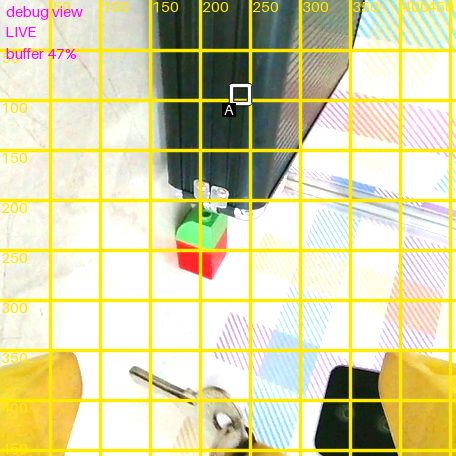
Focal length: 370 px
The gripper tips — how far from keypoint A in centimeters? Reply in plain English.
From the end effector fingertips to keypoint A it is 13 centimetres.
